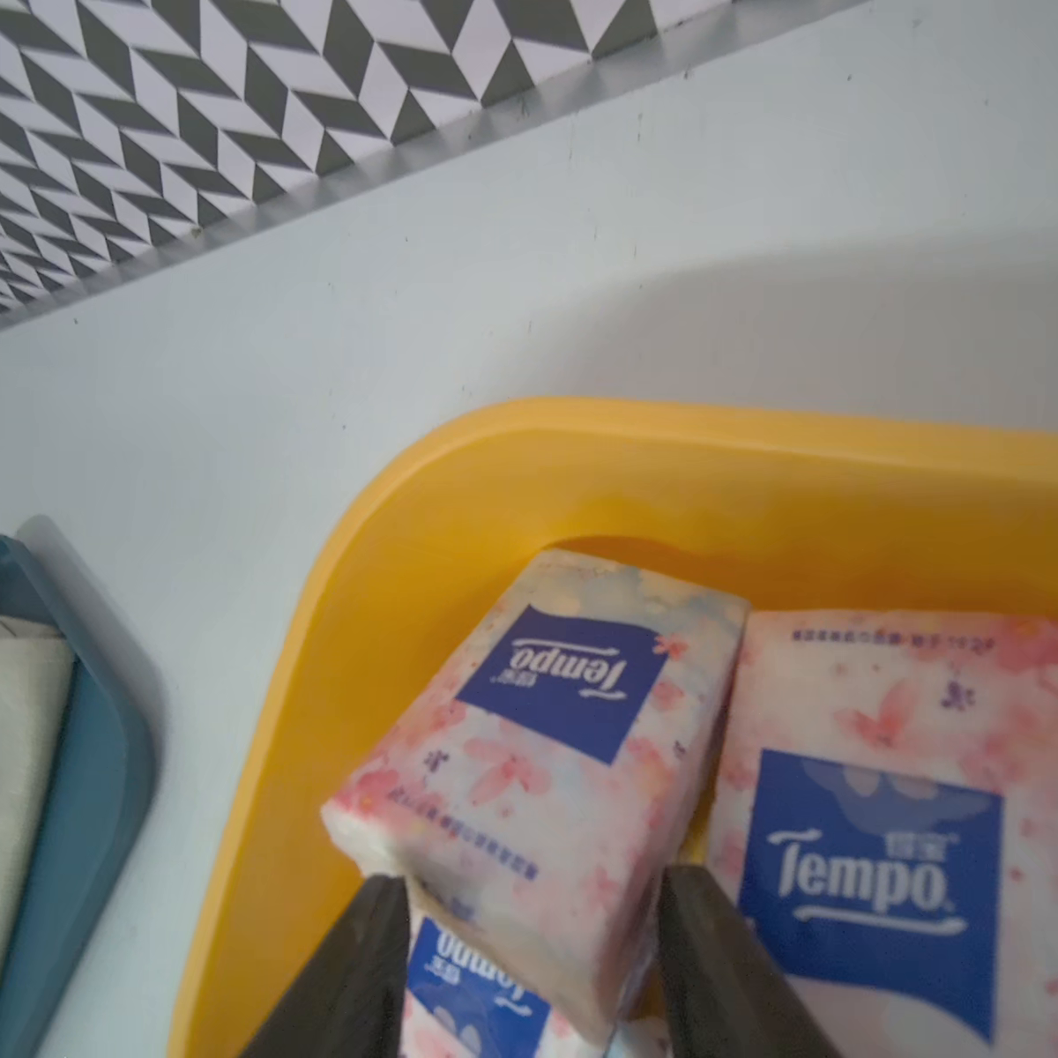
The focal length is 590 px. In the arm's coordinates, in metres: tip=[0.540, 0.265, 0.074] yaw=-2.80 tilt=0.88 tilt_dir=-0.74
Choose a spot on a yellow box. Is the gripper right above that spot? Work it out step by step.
Yellow box: at (431, 458)
Where the gripper would land: (510, 888)
Offset right in the image ≈ -0.006 m
Offset up in the image ≈ 0.064 m
Image right, in the arm's axes = (cos(yaw), sin(yaw)) = (cos(-2.80), sin(-2.80)) = (-0.942, -0.335)
Image up, in the arm's axes = (-sin(yaw), cos(yaw)) = (0.335, -0.942)
Move = offset right * image right + offset up * image up = -0.006 * (-0.942, -0.335) + 0.064 * (0.335, -0.942) = (0.027, -0.058) m
New position = tip + move = (0.540, 0.265) + (0.027, -0.058) = (0.567, 0.207) m
Length of the move = sqrt(0.027^2 + (-0.058)^2) = 0.064 m
Lined up (within 0.02 m)? 0.064 >= 0.02, so no
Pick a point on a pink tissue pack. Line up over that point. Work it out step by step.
Pink tissue pack: at (532, 760)
Where the gripper would land: (510, 888)
Offset right in the image ≈ 0.005 m
Offset up in the image ≈ 0.018 m
Image right, in the arm's axes = (cos(yaw), sin(yaw)) = (cos(-2.80), sin(-2.80)) = (-0.942, -0.335)
Image up, in the arm's axes = (-sin(yaw), cos(yaw)) = (0.335, -0.942)
Move = offset right * image right + offset up * image up = 0.005 * (-0.942, -0.335) + 0.018 * (0.335, -0.942) = (0.001, -0.019) m
New position = tip + move = (0.540, 0.265) + (0.001, -0.019) = (0.541, 0.246) m
Length of the move = sqrt(0.001^2 + (-0.019)^2) = 0.019 m
Lined up before moving (within 0.02 m)? 0.019 < 0.02, so yes
